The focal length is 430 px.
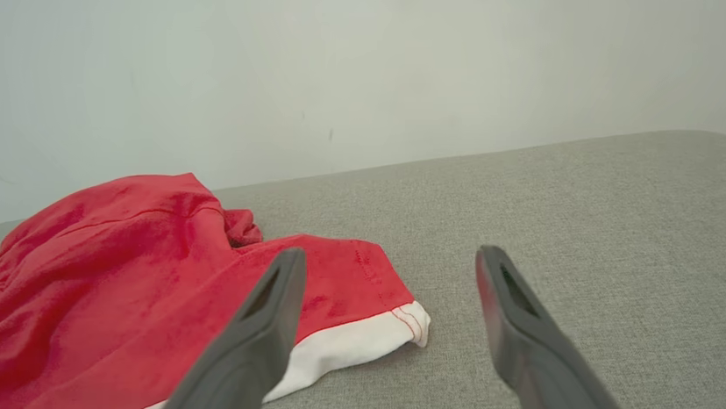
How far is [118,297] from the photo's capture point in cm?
28.5

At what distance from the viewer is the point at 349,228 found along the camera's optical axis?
0.363 m

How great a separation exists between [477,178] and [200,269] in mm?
256

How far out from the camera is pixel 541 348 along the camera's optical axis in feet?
0.248

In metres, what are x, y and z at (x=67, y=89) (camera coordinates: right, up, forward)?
(-0.447, 0.171, 0.707)

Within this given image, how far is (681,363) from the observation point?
19.1 cm

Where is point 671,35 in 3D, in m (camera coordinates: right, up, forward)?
(0.407, 0.225, 0.549)

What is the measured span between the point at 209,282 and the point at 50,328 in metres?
0.108

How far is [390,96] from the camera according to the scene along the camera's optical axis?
63.9 cm

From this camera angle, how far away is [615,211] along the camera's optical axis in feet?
1.031

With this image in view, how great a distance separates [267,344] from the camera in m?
0.084

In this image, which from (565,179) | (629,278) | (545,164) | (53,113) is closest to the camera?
(629,278)

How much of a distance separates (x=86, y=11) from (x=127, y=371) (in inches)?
23.90

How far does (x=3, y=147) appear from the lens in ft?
2.511

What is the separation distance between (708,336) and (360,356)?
0.184 m

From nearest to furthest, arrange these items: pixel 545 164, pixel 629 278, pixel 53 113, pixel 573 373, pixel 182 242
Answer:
pixel 573 373 → pixel 629 278 → pixel 182 242 → pixel 545 164 → pixel 53 113

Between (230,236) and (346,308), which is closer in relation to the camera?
(346,308)

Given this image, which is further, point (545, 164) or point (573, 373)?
point (545, 164)

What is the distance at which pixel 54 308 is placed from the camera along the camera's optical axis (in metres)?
0.276

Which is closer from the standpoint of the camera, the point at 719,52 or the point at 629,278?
the point at 629,278

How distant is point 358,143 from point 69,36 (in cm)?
43.8

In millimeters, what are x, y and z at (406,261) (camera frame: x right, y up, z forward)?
(31, -41, 305)

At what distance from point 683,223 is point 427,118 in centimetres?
40.7
